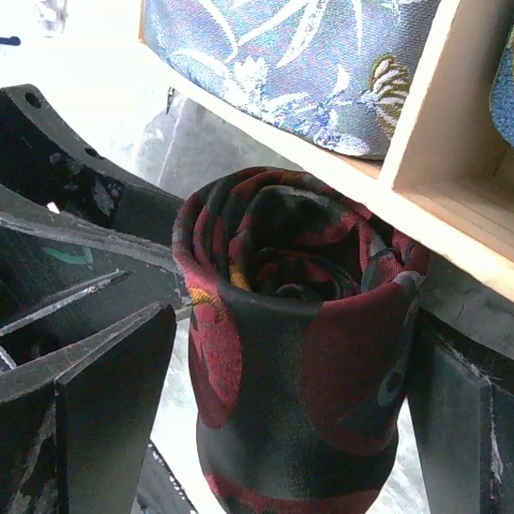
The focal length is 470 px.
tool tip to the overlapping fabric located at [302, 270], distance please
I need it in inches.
0.9
